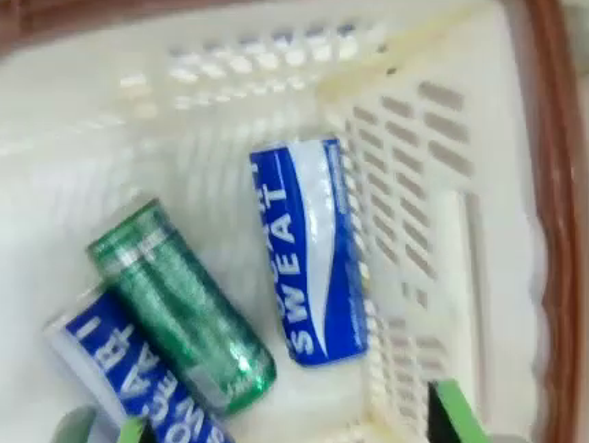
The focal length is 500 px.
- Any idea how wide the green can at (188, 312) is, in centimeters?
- approx. 4.8 cm
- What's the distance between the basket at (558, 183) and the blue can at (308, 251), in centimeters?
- approx. 15.9 cm
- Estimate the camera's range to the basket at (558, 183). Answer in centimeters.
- approx. 12.2 cm
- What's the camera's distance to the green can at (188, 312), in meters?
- approx. 0.268 m
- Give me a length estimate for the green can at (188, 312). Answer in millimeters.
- approx. 128 mm
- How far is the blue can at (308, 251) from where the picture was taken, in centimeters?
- approx. 26.8 cm
